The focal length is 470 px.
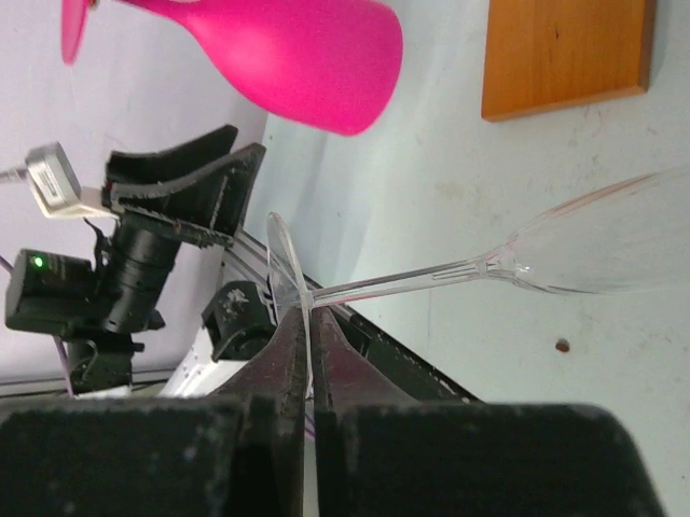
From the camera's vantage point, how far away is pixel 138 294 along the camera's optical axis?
1.282 ft

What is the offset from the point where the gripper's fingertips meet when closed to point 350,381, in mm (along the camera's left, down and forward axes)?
(-13, 4, -64)

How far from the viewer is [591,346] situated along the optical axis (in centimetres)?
35.0

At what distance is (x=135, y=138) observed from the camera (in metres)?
0.68

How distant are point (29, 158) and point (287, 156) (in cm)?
40.2

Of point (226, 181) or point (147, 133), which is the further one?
point (147, 133)

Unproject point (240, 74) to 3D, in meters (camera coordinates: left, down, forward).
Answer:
(0.056, -0.098, 0.244)

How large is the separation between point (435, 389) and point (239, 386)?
40.2 centimetres

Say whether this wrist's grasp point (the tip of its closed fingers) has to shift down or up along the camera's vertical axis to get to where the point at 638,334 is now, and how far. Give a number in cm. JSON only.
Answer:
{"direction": "down", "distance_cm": 3.3}

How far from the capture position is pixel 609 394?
1.111 ft

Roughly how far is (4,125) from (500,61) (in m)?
0.60

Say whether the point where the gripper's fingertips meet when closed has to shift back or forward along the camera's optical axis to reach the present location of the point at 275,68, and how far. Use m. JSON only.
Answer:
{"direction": "forward", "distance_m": 0.091}

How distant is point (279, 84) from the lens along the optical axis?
247 millimetres

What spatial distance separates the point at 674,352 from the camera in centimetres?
31.2

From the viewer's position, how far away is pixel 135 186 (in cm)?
34.0

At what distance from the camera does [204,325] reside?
0.54 metres

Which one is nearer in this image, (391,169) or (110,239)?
(110,239)

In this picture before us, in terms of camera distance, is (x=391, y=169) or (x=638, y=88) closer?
(x=638, y=88)

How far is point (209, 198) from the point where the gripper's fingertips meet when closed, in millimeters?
244

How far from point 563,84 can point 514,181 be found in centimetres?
8.3

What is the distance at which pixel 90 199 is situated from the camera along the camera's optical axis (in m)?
0.35

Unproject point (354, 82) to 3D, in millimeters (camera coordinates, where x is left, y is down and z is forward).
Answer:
(-5, -98, 260)

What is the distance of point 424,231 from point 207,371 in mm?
288

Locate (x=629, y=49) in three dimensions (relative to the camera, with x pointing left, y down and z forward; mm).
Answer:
(-189, -140, 322)

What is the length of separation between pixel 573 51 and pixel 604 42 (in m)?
0.02

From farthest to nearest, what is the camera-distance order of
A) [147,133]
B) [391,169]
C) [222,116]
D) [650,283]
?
[222,116]
[147,133]
[391,169]
[650,283]

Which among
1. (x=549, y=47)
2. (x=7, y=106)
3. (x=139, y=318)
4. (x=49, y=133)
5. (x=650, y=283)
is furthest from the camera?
(x=49, y=133)
